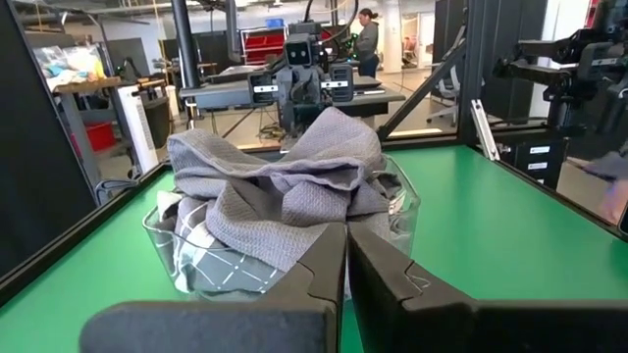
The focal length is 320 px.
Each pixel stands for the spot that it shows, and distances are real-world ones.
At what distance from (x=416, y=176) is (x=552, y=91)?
1.443 feet

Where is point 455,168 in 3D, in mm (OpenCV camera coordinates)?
(272, -23, 620)

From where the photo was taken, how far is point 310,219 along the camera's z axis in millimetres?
264

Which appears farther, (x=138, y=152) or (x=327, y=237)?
(x=138, y=152)

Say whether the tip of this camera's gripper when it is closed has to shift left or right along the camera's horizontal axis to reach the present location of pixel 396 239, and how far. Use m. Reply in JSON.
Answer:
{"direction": "right", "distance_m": 0.057}

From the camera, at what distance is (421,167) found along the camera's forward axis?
2.103 feet

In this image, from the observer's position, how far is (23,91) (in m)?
1.373

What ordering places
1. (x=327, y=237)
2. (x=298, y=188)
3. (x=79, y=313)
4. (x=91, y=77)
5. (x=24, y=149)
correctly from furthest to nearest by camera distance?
(x=91, y=77) → (x=24, y=149) → (x=79, y=313) → (x=298, y=188) → (x=327, y=237)

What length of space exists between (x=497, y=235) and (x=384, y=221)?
0.750 feet

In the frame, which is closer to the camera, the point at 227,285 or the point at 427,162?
the point at 227,285

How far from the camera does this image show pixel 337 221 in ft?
0.864

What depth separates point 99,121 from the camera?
115.49 inches

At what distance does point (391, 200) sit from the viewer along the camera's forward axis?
322 millimetres

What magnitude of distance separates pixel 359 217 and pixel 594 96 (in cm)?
75.6

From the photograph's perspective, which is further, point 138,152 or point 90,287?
point 138,152

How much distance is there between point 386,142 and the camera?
30.10 inches

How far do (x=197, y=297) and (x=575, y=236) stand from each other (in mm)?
451

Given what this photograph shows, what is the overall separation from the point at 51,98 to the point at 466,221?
187.0 centimetres

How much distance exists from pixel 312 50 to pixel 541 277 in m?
0.464

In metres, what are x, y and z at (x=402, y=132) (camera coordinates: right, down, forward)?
(0.219, -0.120, 0.809)

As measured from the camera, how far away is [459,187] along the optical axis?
0.540 metres

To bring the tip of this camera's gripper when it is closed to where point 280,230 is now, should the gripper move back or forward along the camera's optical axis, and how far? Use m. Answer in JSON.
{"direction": "forward", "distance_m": 0.131}

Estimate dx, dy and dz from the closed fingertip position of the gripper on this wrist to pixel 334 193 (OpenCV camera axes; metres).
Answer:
(0.004, -0.008, 0.155)

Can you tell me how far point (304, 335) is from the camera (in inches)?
1.40

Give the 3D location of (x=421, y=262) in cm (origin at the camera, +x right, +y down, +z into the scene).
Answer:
(12.2, 9.6, 36.8)

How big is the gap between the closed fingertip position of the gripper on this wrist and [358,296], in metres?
0.026

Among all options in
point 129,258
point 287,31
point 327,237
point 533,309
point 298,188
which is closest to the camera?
point 533,309
